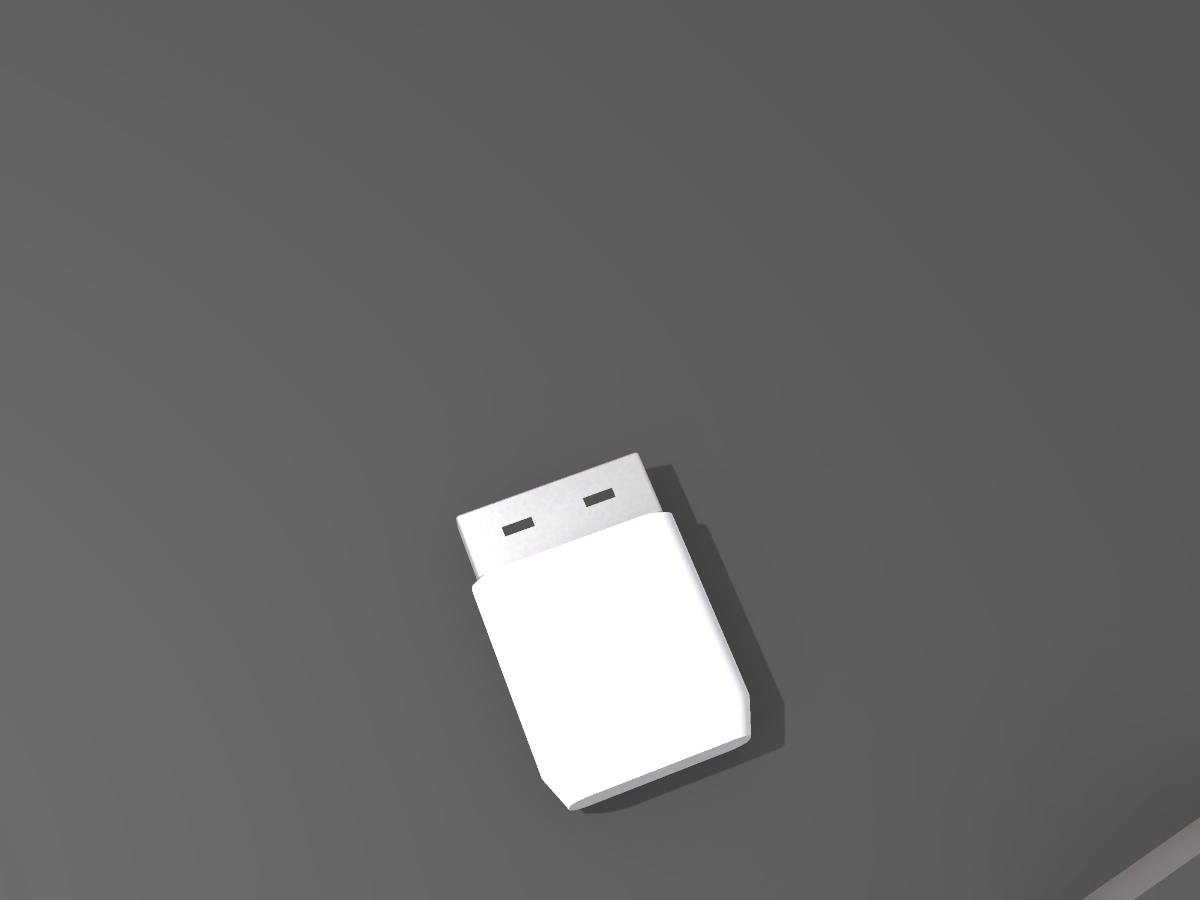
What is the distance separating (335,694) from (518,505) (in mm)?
42

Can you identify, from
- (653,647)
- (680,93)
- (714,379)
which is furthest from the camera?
(680,93)

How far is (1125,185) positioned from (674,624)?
12.3 cm

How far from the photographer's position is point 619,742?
23.8 centimetres

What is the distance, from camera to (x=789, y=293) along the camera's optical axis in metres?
0.28

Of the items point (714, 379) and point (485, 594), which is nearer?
point (485, 594)

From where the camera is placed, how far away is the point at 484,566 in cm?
25.0

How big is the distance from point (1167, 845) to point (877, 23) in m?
0.16

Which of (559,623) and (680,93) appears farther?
(680,93)

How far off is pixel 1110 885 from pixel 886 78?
5.98 inches

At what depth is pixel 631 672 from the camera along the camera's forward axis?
24.2cm

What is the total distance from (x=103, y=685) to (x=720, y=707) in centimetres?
9.9

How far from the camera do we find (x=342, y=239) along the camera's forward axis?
28.2 cm

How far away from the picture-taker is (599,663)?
24.2 centimetres

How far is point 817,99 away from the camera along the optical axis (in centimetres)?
29.5

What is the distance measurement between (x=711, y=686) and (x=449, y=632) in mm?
45

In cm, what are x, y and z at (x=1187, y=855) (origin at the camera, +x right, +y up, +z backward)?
(7.8, -5.4, -20.6)

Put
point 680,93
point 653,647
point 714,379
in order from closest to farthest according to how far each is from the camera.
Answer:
point 653,647 → point 714,379 → point 680,93

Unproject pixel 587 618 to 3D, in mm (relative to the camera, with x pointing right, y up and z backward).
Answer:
(-2, -27, -245)

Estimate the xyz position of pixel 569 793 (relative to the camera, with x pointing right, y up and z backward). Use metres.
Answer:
(-0.005, -0.052, -0.236)

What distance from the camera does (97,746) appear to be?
9.74 inches

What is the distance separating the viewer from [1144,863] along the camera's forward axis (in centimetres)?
23.2
